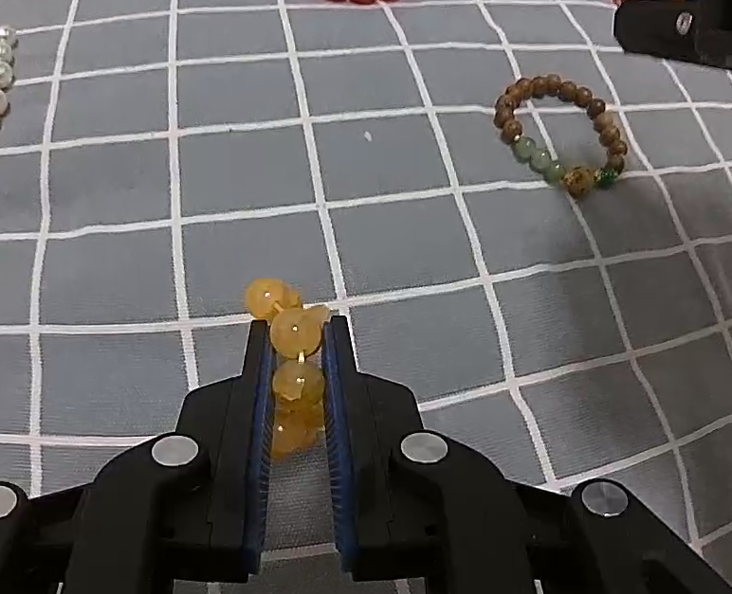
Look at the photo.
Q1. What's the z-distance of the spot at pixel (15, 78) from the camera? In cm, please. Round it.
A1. Somewhere near 20 cm.

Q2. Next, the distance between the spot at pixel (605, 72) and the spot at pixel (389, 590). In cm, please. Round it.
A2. That's roughly 24 cm.

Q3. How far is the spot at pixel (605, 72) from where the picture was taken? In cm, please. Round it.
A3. The camera is 25 cm from the spot at pixel (605, 72).

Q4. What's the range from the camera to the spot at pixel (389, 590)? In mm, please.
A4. It's 148 mm away.

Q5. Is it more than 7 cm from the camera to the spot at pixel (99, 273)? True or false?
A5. true

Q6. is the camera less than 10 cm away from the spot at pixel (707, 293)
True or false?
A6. false

